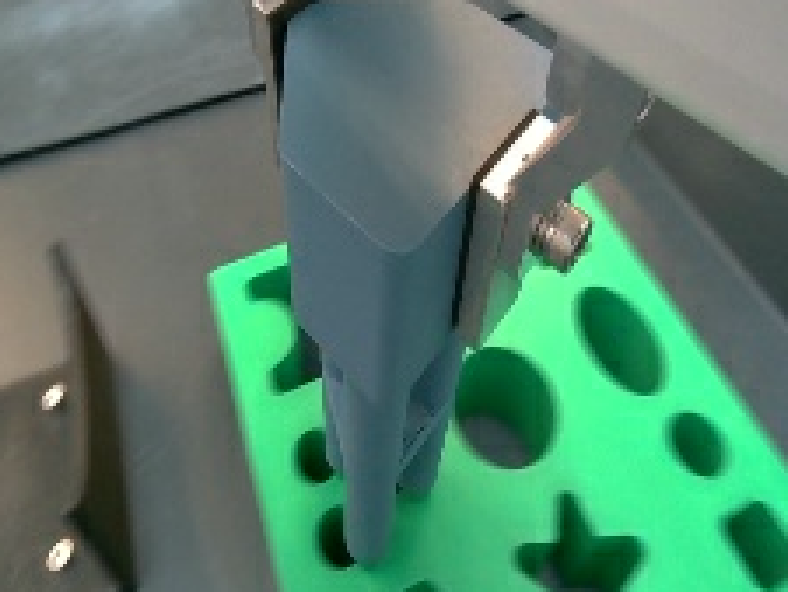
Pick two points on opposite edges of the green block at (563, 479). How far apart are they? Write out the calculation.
Real size ≈ 23.5 cm
Endpoints: (272, 546), (764, 434)
Size in pixels = √((764 - 272)² + (546 - 434)²) = 505 px
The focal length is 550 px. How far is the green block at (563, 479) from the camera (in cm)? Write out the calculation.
Distance from the camera = focal length × real size / size in pixels = 550 × 23.5 / 505 = 25.6 cm
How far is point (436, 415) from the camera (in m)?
0.191
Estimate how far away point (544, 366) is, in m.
0.278
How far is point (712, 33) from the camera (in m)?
0.063
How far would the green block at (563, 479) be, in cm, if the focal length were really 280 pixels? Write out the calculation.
Distance from the camera = focal length × real size / size in pixels = 280 × 23.5 / 505 = 13.0 cm
